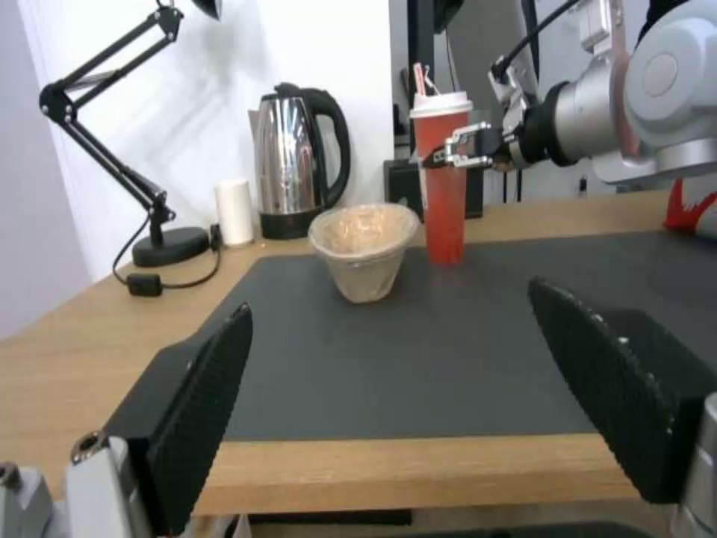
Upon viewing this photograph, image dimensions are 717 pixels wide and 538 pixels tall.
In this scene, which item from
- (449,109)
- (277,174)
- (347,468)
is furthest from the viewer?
(277,174)

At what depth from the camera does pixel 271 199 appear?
2.436 feet

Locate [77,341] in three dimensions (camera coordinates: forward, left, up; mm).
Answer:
(437, 341, -63)

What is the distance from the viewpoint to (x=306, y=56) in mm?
809

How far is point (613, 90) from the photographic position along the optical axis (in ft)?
1.05

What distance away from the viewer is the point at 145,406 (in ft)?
0.27

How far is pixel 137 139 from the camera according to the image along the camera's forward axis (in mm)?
877

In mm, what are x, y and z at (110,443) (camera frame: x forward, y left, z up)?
(75, 51, -27)

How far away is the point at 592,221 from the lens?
2.230 feet

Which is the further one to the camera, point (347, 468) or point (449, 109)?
point (449, 109)

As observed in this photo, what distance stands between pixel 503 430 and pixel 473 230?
1.576 ft

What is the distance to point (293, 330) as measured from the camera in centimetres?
41.3

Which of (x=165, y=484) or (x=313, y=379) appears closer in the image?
(x=165, y=484)

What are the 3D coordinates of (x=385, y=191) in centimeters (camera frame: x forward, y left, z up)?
(79.9, -5.9, 13.3)

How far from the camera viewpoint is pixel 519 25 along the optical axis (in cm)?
154.1

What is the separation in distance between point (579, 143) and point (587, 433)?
0.22m

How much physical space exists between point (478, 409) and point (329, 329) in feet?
0.60

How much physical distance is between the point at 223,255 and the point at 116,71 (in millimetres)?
300

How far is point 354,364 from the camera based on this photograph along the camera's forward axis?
346 mm

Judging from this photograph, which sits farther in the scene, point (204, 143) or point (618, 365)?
point (204, 143)

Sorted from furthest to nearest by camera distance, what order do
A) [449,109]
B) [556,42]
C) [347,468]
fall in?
[556,42]
[449,109]
[347,468]

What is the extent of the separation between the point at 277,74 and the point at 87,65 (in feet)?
1.17

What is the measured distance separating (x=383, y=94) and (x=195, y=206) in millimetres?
508
